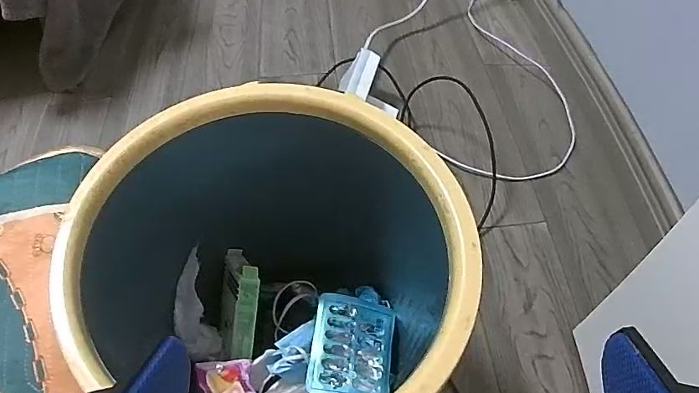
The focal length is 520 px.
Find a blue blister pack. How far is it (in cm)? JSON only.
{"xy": [352, 330], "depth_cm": 41.8}
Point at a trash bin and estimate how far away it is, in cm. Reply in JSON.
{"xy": [306, 179], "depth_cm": 39.1}
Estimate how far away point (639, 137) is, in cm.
63.5
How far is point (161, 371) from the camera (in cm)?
9.2
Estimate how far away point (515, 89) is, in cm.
77.2
